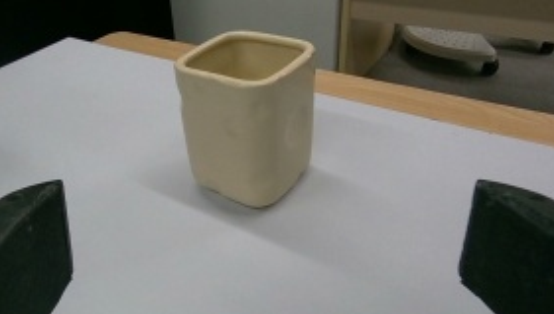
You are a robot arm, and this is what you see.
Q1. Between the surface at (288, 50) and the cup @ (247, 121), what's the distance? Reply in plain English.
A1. The real-world distance between the surface at (288, 50) and the cup @ (247, 121) is approximately 7.9 centimetres.

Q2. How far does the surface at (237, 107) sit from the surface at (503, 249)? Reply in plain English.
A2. In the real scene, the surface at (503, 249) and the surface at (237, 107) are separated by 20.3 centimetres, point to point.

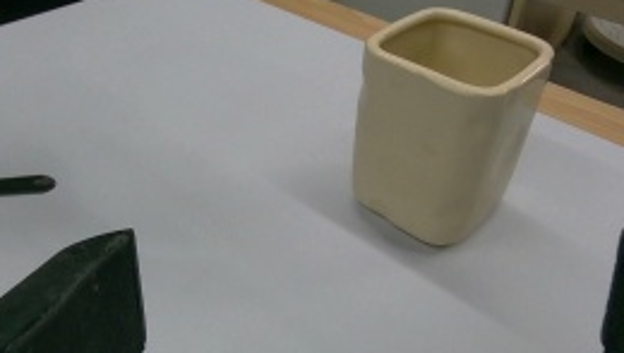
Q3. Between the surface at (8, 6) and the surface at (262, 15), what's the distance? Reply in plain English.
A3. The real-world distance between the surface at (8, 6) and the surface at (262, 15) is approximately 82.2 centimetres.

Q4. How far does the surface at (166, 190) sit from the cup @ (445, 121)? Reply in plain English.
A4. In the real scene, the cup @ (445, 121) and the surface at (166, 190) are separated by 18.7 centimetres, point to point.

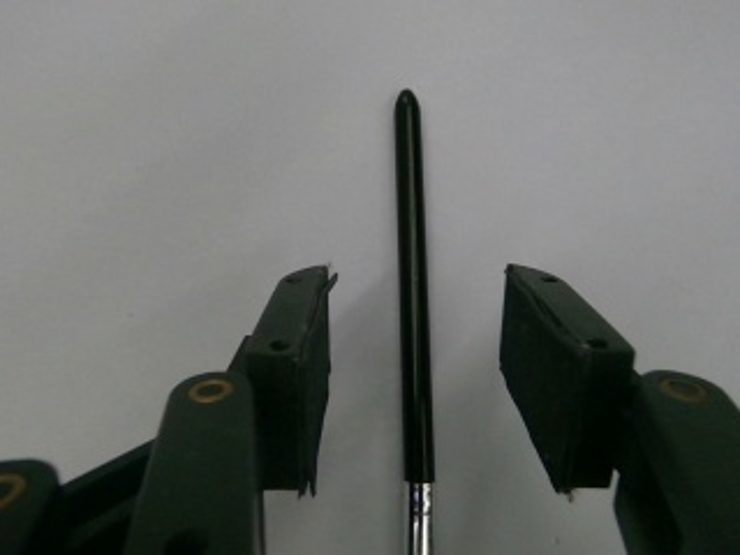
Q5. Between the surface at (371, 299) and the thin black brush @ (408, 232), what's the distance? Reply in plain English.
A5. The real-world distance between the surface at (371, 299) and the thin black brush @ (408, 232) is approximately 2.0 centimetres.

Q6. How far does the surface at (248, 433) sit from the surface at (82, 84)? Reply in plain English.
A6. In the real scene, the surface at (82, 84) and the surface at (248, 433) are separated by 13.3 centimetres, point to point.

